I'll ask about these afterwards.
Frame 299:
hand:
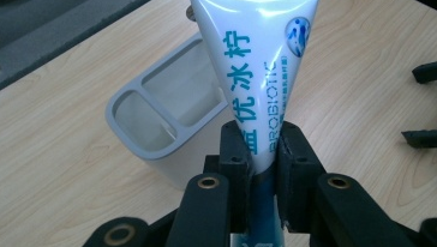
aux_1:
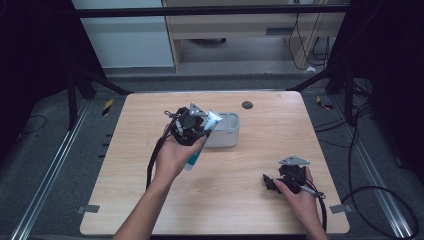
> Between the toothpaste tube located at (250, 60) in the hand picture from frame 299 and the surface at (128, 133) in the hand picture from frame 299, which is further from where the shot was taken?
the surface at (128, 133) in the hand picture from frame 299
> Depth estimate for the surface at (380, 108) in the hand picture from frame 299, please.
approx. 31.2 centimetres
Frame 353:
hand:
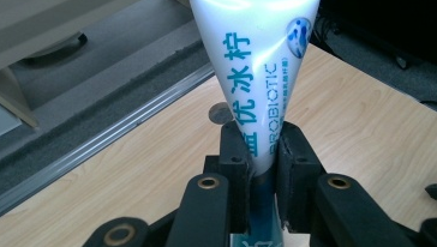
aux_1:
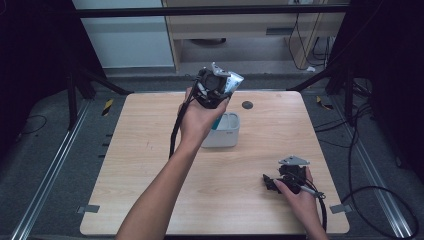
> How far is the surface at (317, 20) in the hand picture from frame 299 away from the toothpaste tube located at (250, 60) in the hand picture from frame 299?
approx. 37.1 centimetres
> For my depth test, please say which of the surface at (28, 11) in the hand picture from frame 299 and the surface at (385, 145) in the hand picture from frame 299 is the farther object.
the surface at (28, 11) in the hand picture from frame 299
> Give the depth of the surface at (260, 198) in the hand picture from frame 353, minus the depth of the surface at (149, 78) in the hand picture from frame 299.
-13.9 centimetres
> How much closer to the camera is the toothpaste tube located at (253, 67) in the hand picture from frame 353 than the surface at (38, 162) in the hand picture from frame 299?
25.1 centimetres
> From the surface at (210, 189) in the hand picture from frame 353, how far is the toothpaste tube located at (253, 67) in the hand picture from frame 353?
approx. 3.6 centimetres
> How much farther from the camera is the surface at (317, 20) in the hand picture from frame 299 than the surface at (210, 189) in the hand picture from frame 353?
32.2 centimetres
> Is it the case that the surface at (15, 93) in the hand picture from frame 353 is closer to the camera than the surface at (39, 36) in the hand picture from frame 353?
no
